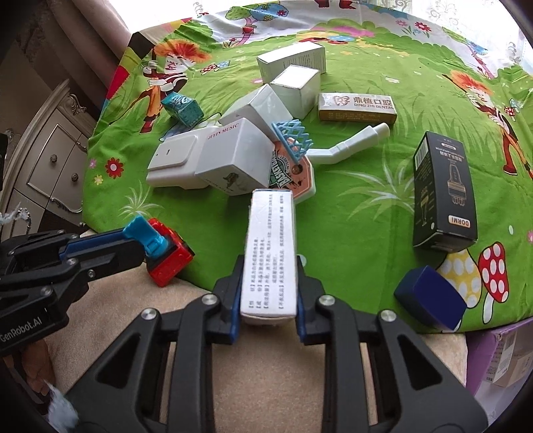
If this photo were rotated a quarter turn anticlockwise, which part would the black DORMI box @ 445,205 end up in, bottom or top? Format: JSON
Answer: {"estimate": "top"}
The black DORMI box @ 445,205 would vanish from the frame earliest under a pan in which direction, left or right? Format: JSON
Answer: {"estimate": "left"}
